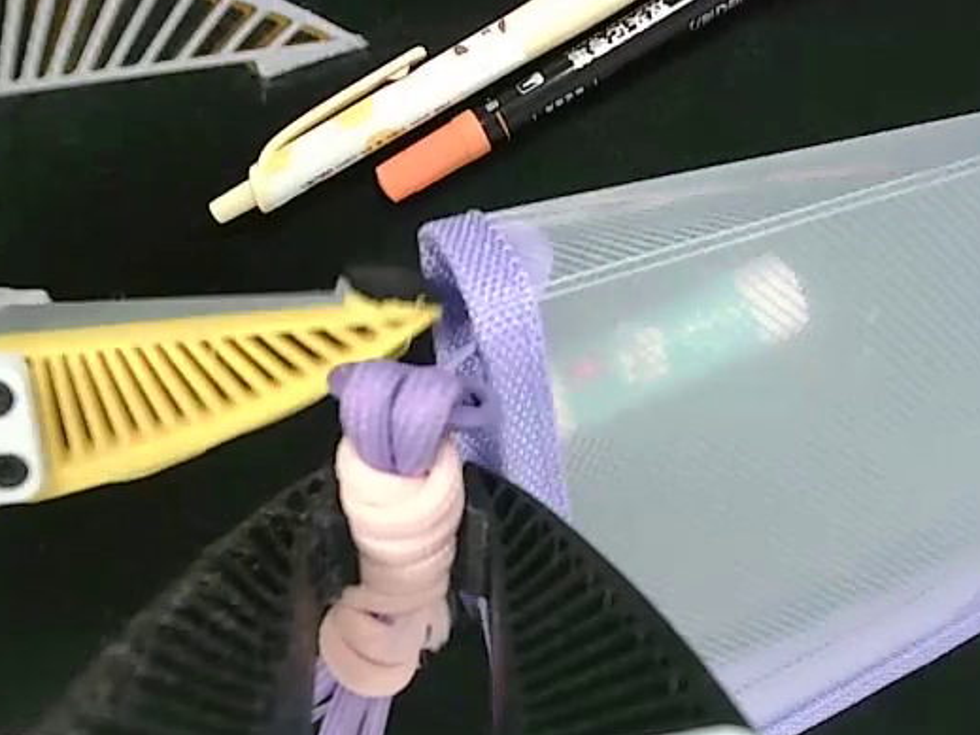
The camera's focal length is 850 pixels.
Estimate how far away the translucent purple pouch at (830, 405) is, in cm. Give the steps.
Real size: about 15.3 cm
Edge pixels: (779, 155), (887, 683)
Apparent size = sqrt((887 - 779)^2 + (683 - 155)^2) = 539 px
Distance = focal length * real size / apparent size = 850 * 15.3 / 539 = 24.1 cm
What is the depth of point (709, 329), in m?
0.22
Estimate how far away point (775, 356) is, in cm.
22.1
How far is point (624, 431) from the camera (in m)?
0.22
